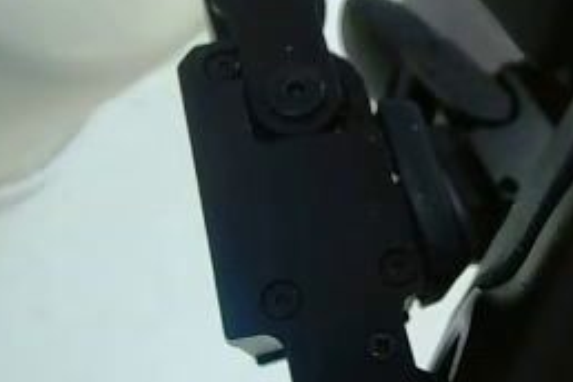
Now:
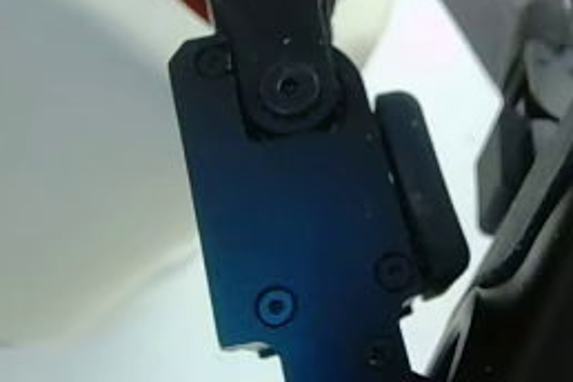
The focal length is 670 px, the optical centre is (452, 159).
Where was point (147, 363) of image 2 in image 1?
out of view
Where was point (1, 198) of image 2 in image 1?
out of view
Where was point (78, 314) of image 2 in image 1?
out of view
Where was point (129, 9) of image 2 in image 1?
out of view
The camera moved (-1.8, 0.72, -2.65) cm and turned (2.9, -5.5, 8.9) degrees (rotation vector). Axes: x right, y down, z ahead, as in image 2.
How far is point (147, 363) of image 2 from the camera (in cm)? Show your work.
In image 1: out of view, so can't triangulate
Estimated depth ≈ 26.2 cm
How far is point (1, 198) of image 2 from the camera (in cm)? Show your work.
In image 1: out of view, so can't triangulate
Estimated depth ≈ 16.7 cm
